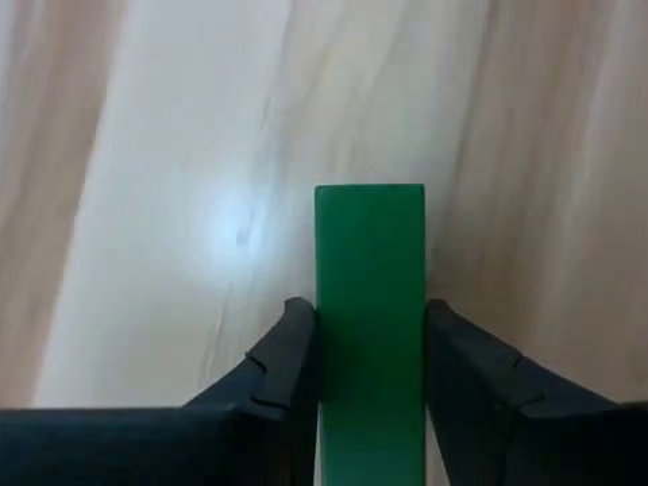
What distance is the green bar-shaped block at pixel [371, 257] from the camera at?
Relative to the camera, the green bar-shaped block at pixel [371, 257] sits at a depth of 9.8 cm.
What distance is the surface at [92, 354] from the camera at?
Relative to the camera, the surface at [92, 354] sits at a depth of 11.8 cm.
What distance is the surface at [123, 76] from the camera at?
Relative to the camera, the surface at [123, 76] sits at a depth of 11.9 cm.
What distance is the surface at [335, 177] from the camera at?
Relative to the camera, the surface at [335, 177] sits at a depth of 11.8 cm.
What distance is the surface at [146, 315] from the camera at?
Relative to the camera, the surface at [146, 315] sits at a depth of 11.8 cm.
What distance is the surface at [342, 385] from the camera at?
Relative to the camera, the surface at [342, 385] sits at a depth of 9.6 cm.
